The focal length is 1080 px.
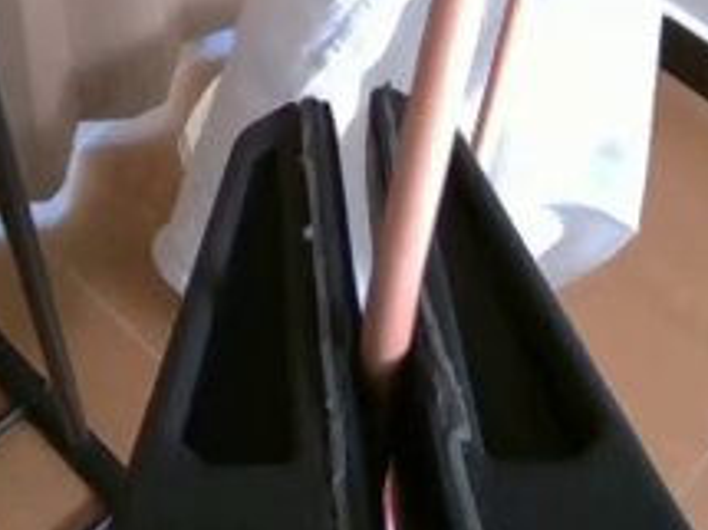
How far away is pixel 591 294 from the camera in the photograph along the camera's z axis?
1422mm

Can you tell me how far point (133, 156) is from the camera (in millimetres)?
1435

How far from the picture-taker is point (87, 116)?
52.60 inches

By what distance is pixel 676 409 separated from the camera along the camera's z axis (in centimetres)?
135.1

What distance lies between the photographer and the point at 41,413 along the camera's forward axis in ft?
3.968

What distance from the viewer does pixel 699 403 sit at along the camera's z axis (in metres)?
1.360

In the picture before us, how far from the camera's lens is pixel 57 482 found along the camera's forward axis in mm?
1196

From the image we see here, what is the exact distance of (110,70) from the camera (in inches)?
51.15

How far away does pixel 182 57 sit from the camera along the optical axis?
1.413 m
